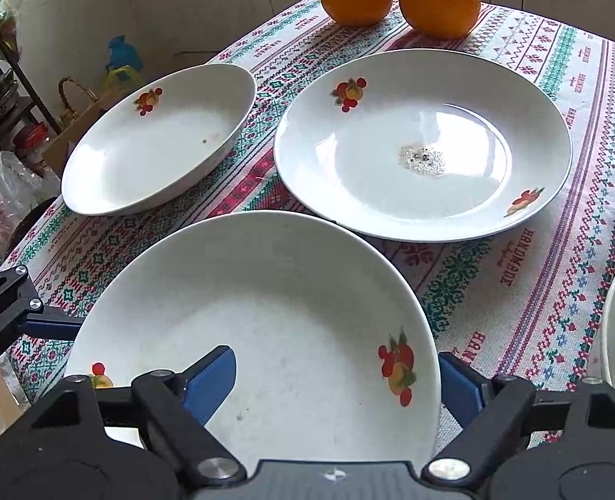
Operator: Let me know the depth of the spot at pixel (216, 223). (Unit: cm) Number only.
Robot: 20.3
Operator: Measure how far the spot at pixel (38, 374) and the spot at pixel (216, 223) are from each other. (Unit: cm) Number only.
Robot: 17.0
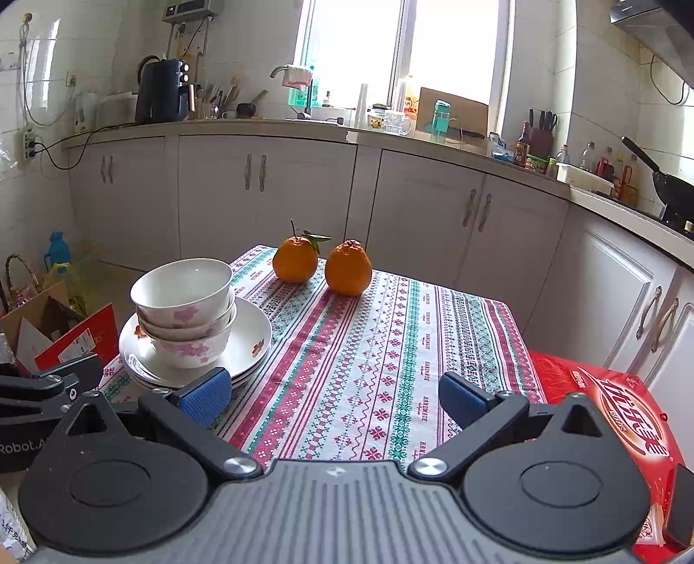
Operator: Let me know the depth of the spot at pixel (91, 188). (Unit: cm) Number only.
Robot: 127.3
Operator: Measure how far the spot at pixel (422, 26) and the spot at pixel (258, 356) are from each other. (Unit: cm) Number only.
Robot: 180.6
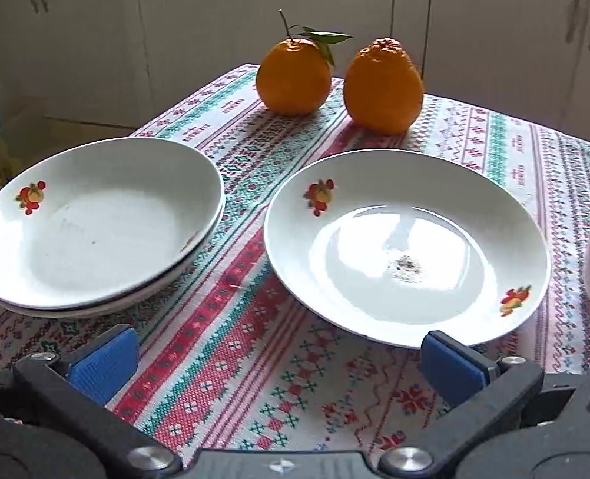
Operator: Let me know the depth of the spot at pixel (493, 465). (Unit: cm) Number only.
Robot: 5.2
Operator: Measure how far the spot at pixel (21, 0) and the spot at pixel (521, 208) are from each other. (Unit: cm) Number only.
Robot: 173.1
